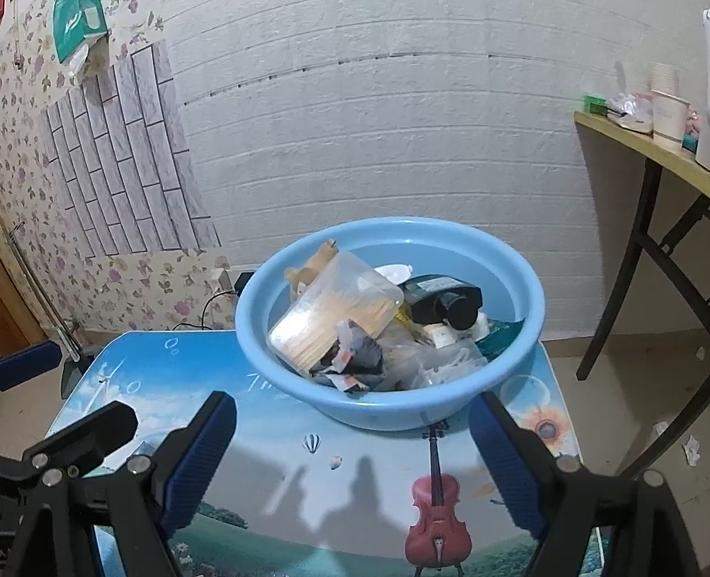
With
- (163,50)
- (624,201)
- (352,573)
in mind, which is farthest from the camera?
(624,201)

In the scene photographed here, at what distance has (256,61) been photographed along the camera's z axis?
0.568 metres

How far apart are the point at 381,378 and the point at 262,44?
0.691m

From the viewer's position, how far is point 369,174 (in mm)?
702

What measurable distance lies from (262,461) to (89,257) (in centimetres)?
118.2

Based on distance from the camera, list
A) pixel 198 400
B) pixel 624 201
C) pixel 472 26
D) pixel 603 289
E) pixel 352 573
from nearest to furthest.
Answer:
pixel 352 573 < pixel 198 400 < pixel 472 26 < pixel 624 201 < pixel 603 289

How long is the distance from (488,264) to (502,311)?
5.4 cm

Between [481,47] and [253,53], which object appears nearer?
[481,47]

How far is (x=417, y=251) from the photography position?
36.2cm

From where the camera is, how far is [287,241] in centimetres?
82.6

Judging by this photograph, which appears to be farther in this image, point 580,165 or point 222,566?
point 580,165

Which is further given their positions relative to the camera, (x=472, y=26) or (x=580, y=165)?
(x=580, y=165)

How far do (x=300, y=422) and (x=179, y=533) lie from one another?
0.148m

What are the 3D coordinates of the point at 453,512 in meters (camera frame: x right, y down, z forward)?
(0.070, 0.157, 0.192)

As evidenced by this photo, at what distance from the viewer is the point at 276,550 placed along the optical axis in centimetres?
17.9

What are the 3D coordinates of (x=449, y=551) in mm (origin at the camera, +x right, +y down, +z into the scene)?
(64, 174, 167)

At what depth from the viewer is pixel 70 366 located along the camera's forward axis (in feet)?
3.362

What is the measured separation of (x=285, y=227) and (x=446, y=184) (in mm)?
392

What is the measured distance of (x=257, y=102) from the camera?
2.055ft

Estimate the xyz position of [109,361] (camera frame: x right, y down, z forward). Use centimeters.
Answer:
(-34.4, 9.9, 37.2)

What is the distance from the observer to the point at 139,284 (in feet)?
3.272

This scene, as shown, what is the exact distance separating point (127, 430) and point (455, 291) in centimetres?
22.7

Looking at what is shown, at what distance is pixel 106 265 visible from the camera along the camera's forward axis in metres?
0.970
